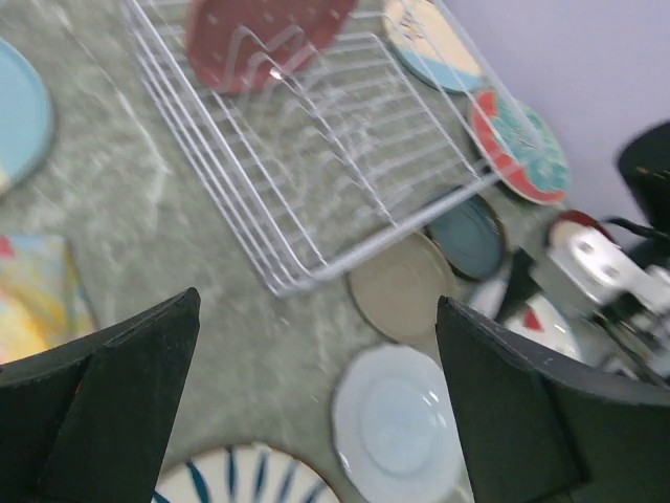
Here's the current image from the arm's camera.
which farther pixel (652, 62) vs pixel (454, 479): pixel (652, 62)
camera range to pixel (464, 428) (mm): 116
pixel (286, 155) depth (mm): 473
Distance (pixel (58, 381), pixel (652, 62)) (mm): 806
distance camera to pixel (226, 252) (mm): 395
